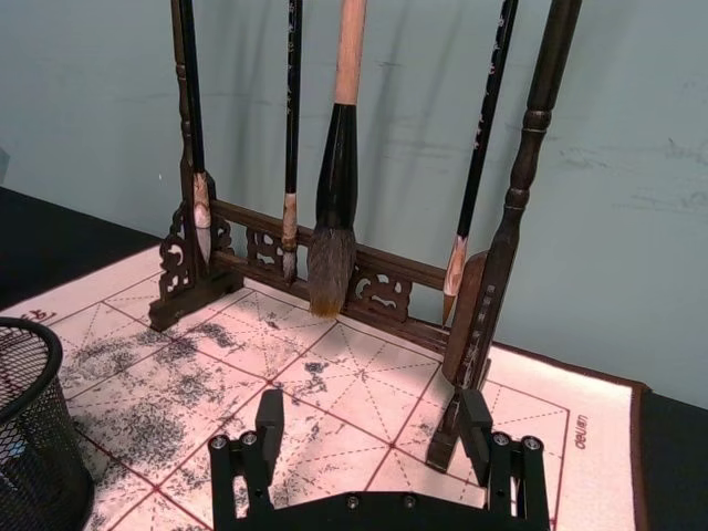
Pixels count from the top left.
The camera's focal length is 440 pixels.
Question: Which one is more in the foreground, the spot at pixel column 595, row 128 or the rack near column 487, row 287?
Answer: The rack near column 487, row 287

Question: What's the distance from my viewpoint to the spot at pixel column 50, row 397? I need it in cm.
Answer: 19.4 cm

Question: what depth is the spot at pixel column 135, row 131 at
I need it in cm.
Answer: 52.2 cm

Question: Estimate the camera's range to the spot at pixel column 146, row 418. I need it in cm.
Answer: 29.0 cm

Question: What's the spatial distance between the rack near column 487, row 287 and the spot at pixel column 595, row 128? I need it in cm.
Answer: 16.1 cm

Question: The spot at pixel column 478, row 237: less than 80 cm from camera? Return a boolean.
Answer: True

